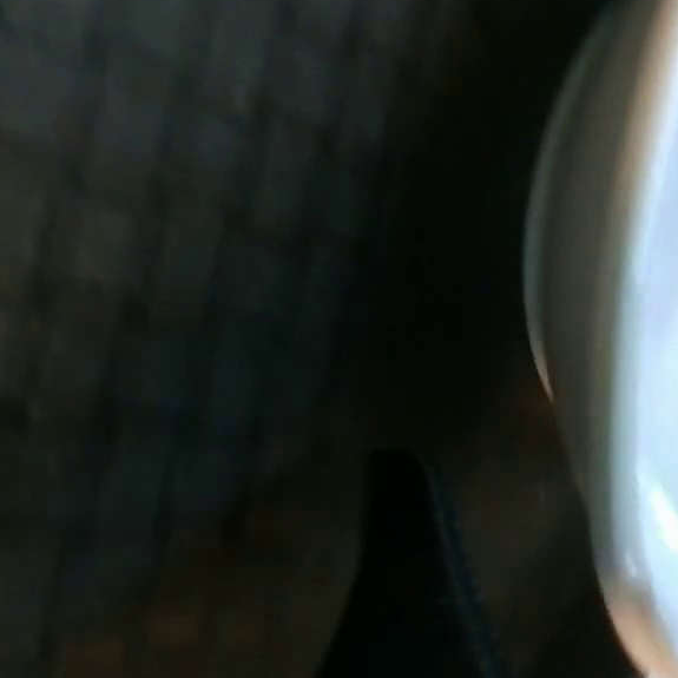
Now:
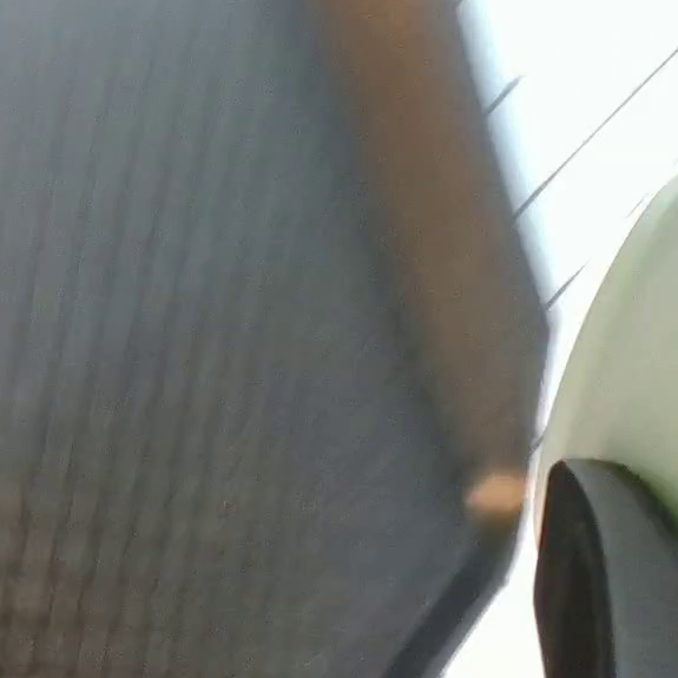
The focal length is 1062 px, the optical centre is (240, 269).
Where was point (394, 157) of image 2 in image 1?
out of view
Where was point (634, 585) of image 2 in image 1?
on the gripper
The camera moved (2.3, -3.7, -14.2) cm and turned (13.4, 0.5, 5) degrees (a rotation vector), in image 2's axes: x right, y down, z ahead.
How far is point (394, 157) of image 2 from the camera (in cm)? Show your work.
Same point in image 1: out of view, so can't triangulate
Depth ≈ 30.0 cm
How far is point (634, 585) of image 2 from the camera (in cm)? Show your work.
Same point in image 1: it moves with the camera, so can't triangulate
Depth ≈ 9.1 cm
